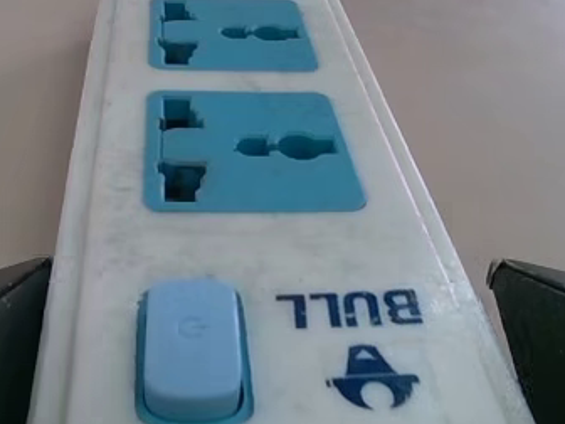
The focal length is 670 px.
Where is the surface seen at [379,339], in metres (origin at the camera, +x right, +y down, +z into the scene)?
(0.011, 0.015, 0.080)

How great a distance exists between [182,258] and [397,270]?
28 millimetres

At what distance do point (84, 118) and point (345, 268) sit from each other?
0.174 ft

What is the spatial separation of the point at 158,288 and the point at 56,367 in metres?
0.01

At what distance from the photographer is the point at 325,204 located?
9.7cm

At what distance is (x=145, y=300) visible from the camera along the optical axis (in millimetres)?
77

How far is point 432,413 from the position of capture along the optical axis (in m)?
0.07

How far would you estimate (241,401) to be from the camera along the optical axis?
7.0 cm

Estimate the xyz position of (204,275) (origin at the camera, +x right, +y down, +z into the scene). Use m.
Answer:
(-0.010, 0.008, 0.083)

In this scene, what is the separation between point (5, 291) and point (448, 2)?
0.668ft

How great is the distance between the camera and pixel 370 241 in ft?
0.30

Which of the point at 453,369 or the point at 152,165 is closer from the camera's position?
the point at 453,369

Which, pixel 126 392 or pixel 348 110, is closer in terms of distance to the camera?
pixel 126 392

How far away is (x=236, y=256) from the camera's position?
0.285ft

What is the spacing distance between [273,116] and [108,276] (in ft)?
0.15

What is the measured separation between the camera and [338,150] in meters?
0.11

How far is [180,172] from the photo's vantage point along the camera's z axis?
10.2 cm

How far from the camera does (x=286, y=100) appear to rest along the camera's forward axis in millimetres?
119

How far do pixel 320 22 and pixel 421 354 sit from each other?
0.09 metres

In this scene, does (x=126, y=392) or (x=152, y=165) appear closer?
(x=126, y=392)

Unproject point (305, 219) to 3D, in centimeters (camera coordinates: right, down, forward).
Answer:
(0.3, 0.1, 9.4)
